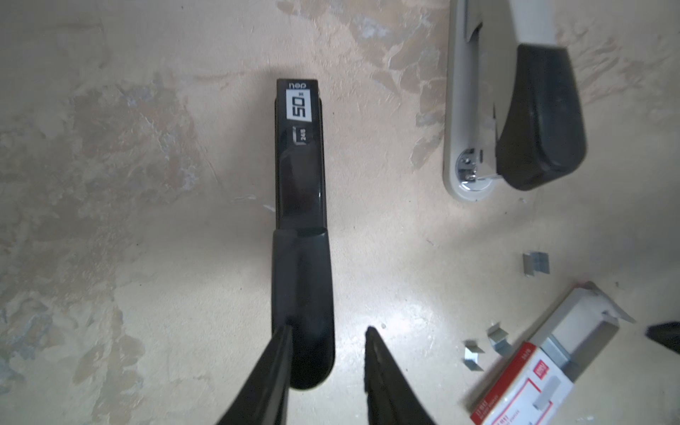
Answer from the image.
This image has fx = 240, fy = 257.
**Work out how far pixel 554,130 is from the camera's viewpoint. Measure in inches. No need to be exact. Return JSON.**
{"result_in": 4}

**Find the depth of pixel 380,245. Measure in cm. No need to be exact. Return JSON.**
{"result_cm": 17}

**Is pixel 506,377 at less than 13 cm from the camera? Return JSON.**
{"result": false}

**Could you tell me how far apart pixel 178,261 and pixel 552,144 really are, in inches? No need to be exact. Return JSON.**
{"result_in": 9}

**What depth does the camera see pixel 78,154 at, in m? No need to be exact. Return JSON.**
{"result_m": 0.16}

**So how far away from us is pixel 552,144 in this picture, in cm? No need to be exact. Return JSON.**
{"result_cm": 11}

